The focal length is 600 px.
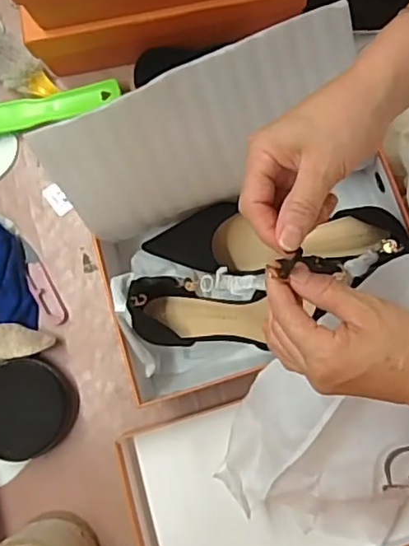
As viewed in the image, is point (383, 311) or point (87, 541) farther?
point (87, 541)

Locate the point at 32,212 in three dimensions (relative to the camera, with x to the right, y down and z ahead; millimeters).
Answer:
(-186, -70, 664)

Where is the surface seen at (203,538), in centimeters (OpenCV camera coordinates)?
(0.2, 24.8, 61.0)

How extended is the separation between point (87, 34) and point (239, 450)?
1.408 feet

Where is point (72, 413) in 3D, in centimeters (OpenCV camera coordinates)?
(-13.0, 13.6, 63.7)

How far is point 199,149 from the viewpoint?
50.3 cm

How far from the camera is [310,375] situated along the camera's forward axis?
0.38m

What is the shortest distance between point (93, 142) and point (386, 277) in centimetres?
26.2

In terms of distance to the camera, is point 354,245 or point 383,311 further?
point 354,245

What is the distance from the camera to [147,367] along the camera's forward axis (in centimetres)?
57.5

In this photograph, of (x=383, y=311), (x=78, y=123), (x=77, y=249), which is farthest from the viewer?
(x=77, y=249)

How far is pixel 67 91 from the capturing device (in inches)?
25.55

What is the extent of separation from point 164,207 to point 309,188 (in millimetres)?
221

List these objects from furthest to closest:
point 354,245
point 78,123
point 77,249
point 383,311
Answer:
point 77,249, point 354,245, point 78,123, point 383,311

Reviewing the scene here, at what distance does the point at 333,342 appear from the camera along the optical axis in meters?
0.37

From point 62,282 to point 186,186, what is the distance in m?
0.20

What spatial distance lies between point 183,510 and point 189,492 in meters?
0.02

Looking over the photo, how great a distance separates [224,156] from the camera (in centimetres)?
51.7

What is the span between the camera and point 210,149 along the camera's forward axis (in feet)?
1.66

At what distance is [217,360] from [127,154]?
24.3 cm

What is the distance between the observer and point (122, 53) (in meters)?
0.64

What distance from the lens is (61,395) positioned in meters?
0.64

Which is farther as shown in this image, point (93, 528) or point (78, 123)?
point (93, 528)
